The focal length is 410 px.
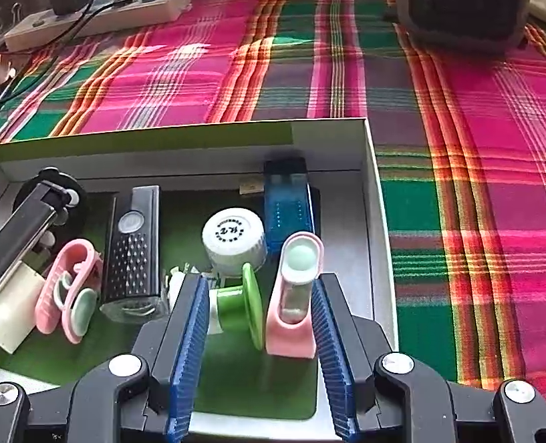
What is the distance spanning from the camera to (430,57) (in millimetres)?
291

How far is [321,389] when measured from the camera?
14.6cm

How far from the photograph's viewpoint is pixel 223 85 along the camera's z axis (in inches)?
11.47

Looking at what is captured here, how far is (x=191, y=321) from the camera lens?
0.324 ft

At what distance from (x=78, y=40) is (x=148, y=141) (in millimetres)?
308

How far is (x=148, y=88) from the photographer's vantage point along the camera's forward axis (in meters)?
0.30

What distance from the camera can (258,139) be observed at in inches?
8.03

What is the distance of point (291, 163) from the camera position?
20.2 centimetres

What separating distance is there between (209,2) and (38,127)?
0.836 feet

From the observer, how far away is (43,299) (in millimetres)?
162

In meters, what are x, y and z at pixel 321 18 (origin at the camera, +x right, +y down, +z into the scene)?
(0.049, -0.196, 0.362)

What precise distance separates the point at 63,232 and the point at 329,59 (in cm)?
23.1

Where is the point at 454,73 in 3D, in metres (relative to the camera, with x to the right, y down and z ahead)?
(0.141, -0.110, 0.278)

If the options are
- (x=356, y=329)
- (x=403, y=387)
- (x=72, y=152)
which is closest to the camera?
(x=403, y=387)

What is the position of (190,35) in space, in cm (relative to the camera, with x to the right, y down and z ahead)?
(-8.0, -18.0, 36.3)

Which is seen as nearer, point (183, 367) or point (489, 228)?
point (183, 367)

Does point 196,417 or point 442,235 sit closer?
point 196,417

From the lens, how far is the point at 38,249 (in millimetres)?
188

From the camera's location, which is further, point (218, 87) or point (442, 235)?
point (218, 87)

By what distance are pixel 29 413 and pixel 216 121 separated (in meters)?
0.22

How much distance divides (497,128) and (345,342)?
210 mm

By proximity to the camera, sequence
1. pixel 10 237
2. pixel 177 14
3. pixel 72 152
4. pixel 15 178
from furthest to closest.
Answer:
1. pixel 177 14
2. pixel 15 178
3. pixel 72 152
4. pixel 10 237

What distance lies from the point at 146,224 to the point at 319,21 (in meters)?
0.28
